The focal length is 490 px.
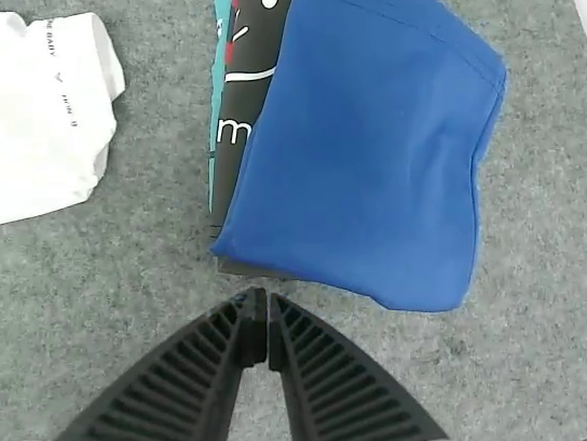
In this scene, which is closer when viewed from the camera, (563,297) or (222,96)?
(222,96)

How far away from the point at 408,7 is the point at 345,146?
0.272ft

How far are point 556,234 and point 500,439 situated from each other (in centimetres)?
16.3

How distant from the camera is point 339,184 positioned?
26.2cm

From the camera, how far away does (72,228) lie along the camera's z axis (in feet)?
0.963

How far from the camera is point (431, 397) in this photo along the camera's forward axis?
0.343 metres

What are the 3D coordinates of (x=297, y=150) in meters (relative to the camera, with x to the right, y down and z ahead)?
(0.002, -0.038, 0.262)

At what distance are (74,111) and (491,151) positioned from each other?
296 mm

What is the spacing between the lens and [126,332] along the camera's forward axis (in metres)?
0.296

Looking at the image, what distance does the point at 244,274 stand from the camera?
28.2 cm

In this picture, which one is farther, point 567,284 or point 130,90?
point 567,284

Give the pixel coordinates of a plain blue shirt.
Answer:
(378, 159)

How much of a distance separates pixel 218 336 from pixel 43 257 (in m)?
0.217

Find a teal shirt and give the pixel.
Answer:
(217,72)

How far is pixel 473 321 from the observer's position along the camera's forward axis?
0.358 meters

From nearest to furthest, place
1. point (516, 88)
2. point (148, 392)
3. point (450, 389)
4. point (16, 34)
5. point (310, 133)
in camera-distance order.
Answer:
point (148, 392), point (310, 133), point (16, 34), point (450, 389), point (516, 88)

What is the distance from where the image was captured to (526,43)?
393 mm

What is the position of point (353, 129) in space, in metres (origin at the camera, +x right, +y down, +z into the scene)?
(0.033, -0.050, 0.265)

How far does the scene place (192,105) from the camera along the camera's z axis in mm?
319
